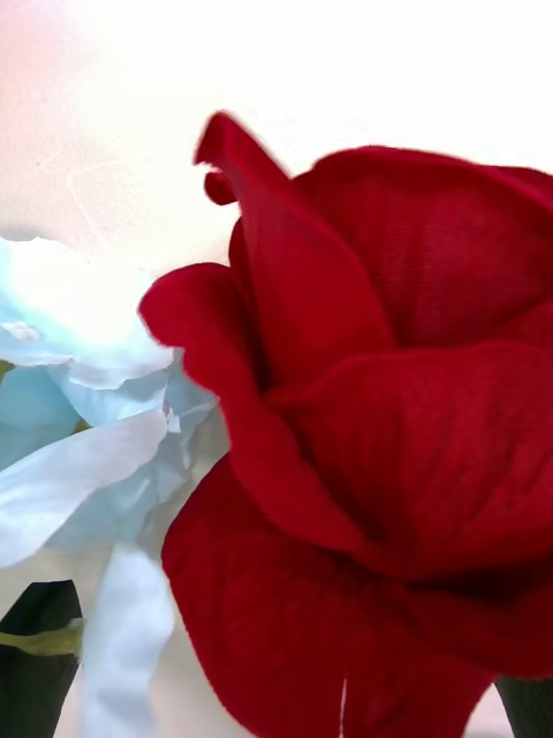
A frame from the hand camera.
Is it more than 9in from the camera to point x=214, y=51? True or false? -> false
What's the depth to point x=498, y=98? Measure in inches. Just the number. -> 3.9
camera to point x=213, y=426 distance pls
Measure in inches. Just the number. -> 4.5
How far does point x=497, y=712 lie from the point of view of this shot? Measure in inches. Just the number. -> 4.6
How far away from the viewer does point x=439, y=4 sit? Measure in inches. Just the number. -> 3.8
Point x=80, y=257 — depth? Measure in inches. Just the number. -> 4.4
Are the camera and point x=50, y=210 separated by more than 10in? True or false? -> false
